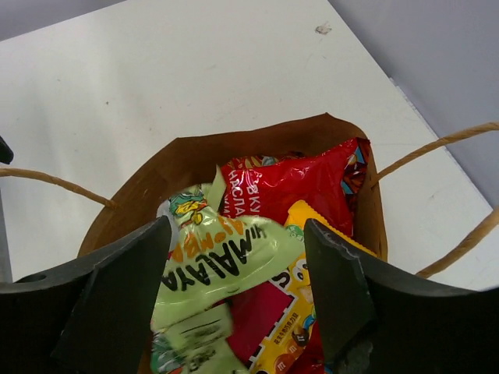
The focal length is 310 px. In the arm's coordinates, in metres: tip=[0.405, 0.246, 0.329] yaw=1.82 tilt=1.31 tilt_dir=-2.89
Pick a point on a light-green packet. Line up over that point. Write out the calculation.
Light-green packet: pixel (222, 256)
Where the gripper would land: (238, 236)
Error right in the image ≈ -0.009 m
Error up in the image ≈ -0.009 m
Image right, in the arm's axes = (cos(yaw), sin(yaw)) = (cos(1.82), sin(1.82)) = (-0.247, 0.969)
Image up, in the arm's axes = (-sin(yaw), cos(yaw)) = (-0.969, -0.247)
Move = error right * image right + error up * image up = -0.009 * (-0.247, 0.969) + (-0.009) * (-0.969, -0.247) = (0.011, -0.006) m
Goal = tip + move = (0.405, 0.246) + (0.011, -0.006) = (0.416, 0.240) m
Length of the move = sqrt(0.011^2 + (-0.006)^2) = 0.013 m
Lined up before moving (within 0.02 m)? 0.013 < 0.02, so yes
